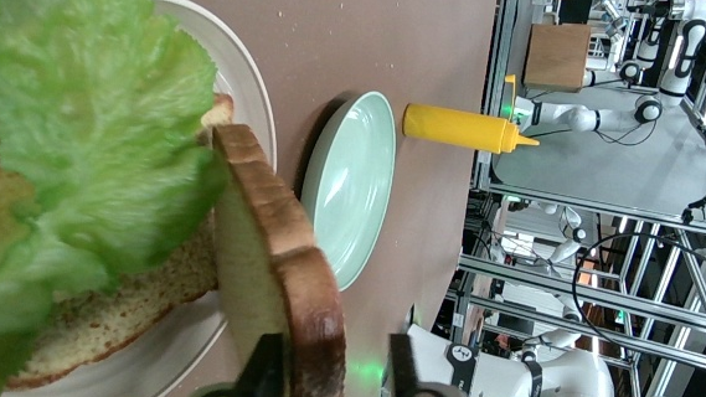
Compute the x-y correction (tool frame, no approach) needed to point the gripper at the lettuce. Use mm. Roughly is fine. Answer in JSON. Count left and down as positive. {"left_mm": 93, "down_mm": -72}
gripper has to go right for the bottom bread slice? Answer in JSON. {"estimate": false}
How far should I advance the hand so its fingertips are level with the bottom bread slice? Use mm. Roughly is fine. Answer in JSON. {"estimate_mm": 44}
